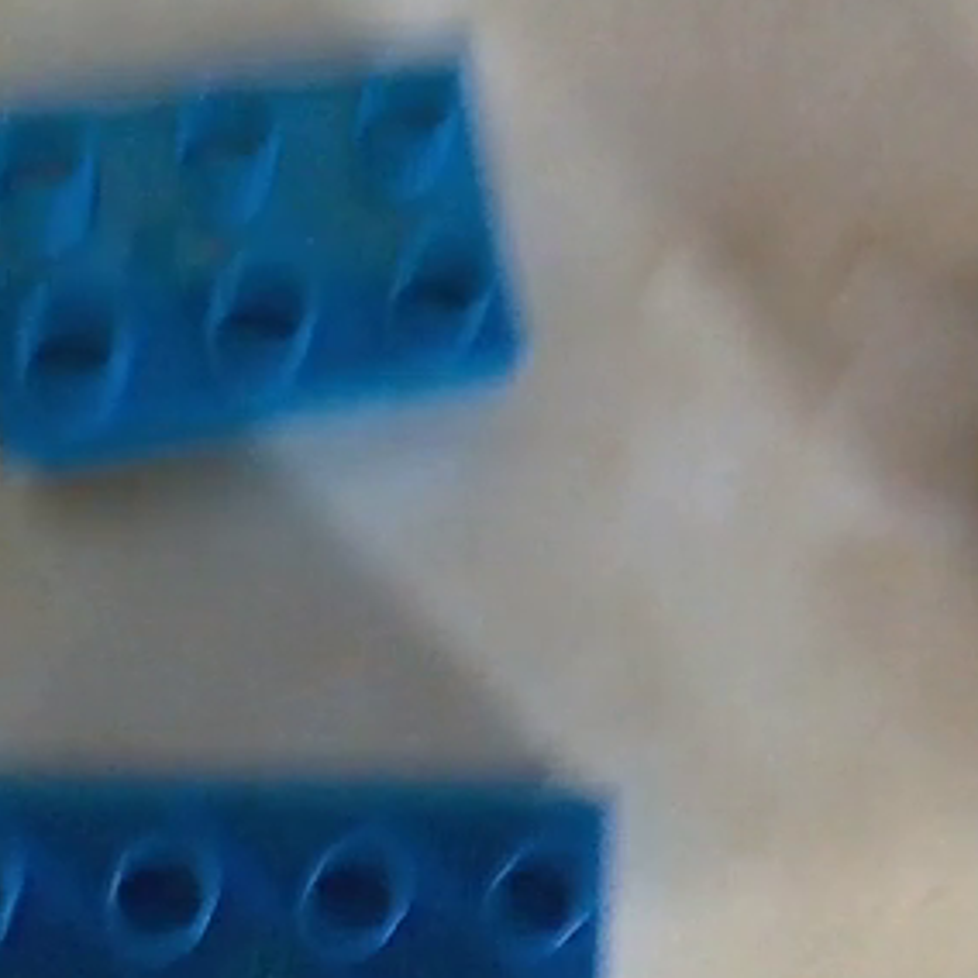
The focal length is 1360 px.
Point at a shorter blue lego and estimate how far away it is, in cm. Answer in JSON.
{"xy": [225, 249], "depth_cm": 11.9}
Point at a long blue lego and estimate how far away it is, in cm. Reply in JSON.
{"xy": [232, 976], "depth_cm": 10.9}
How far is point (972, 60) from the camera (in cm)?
16.0
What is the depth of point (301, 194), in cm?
12.1
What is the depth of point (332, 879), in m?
0.11
